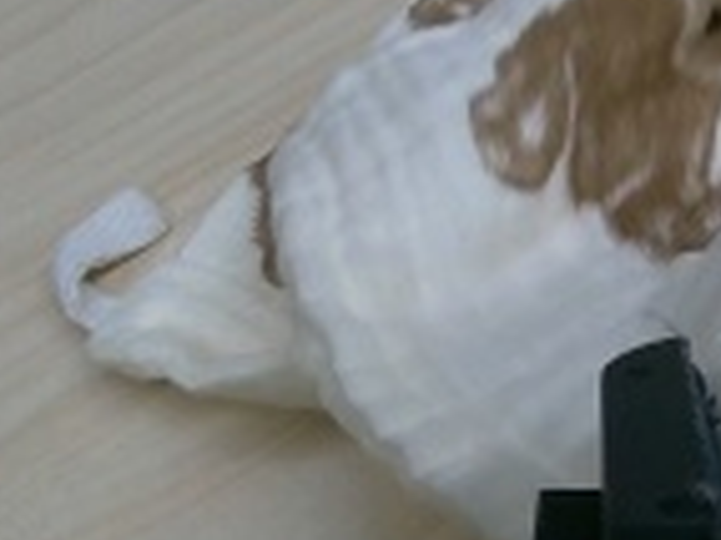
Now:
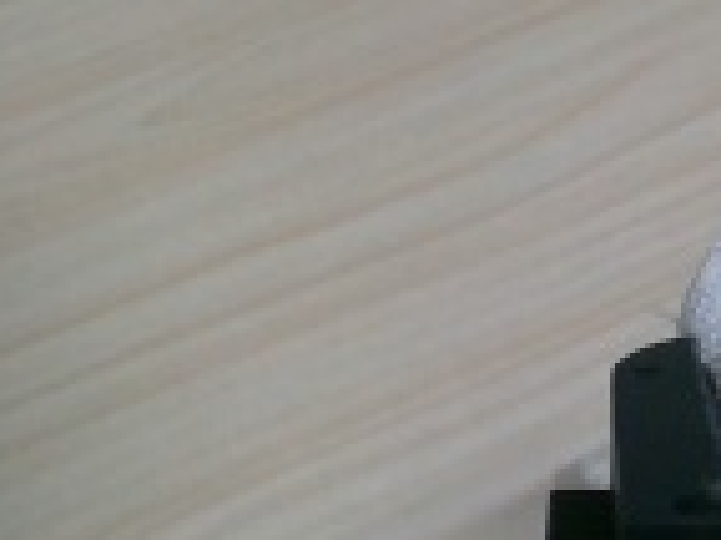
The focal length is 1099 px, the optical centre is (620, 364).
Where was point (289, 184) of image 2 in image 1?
out of view
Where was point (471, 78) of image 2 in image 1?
out of view
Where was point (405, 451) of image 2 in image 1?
out of view
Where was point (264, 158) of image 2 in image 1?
out of view
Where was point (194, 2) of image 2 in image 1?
out of view
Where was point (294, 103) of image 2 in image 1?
out of view
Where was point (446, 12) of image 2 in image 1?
out of view
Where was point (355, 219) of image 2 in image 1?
out of view
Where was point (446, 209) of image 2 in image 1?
out of view
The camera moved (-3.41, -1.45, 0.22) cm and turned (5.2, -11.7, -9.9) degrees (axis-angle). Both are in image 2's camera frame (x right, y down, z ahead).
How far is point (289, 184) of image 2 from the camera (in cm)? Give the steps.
Same point in image 1: out of view, so can't triangulate
Depth ≈ 23.8 cm
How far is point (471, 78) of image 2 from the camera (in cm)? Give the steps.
Same point in image 1: out of view, so can't triangulate
Depth ≈ 25.9 cm
